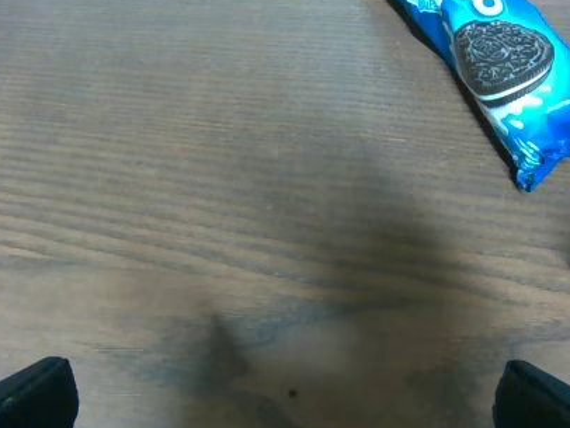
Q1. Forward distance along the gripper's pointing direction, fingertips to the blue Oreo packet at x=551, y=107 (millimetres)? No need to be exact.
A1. 113 millimetres.

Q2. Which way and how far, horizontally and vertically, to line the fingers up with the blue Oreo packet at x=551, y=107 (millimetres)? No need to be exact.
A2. 109 millimetres right and 34 millimetres up.

